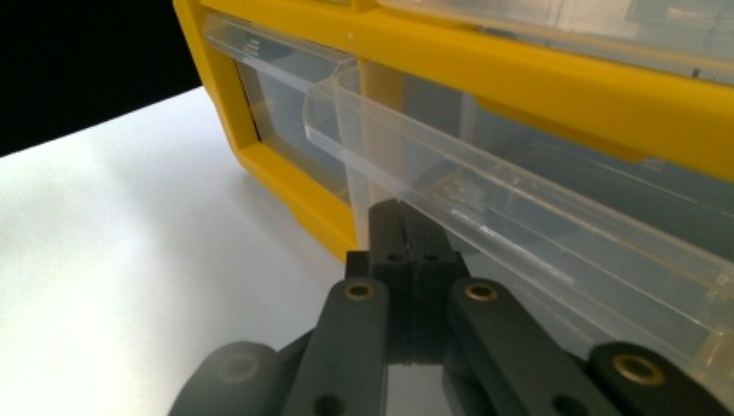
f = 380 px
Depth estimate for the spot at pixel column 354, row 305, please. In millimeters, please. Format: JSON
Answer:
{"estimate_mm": 69}
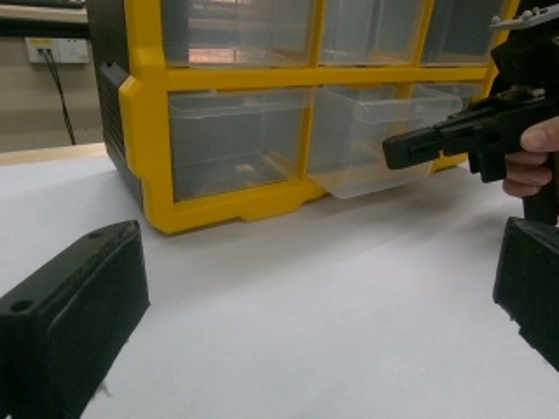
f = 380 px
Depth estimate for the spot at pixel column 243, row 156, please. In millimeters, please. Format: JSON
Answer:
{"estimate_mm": 306}
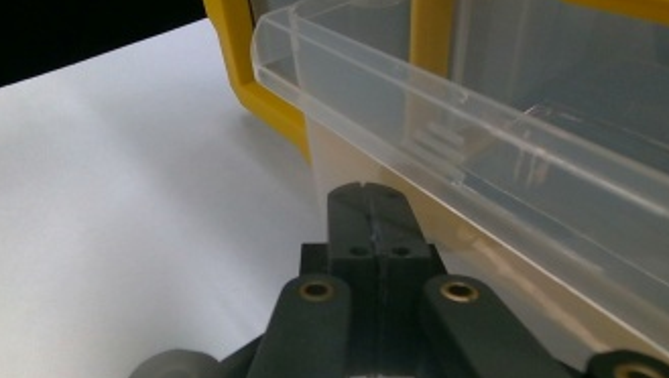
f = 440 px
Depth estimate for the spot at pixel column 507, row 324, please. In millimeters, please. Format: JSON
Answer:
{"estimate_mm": 64}
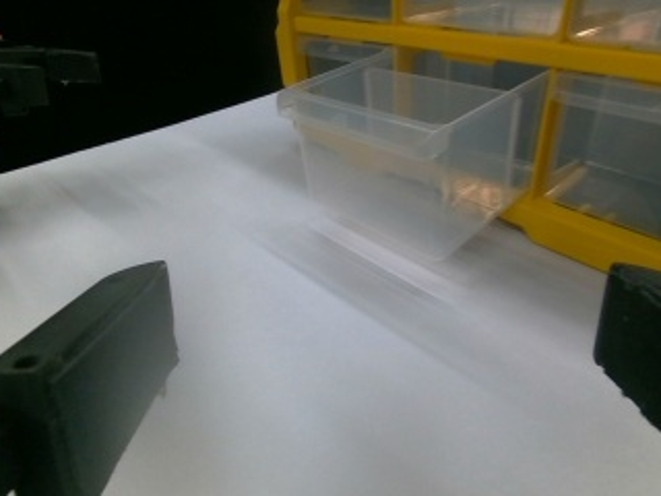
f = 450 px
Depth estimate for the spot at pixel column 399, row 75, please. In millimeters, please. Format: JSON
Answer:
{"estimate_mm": 305}
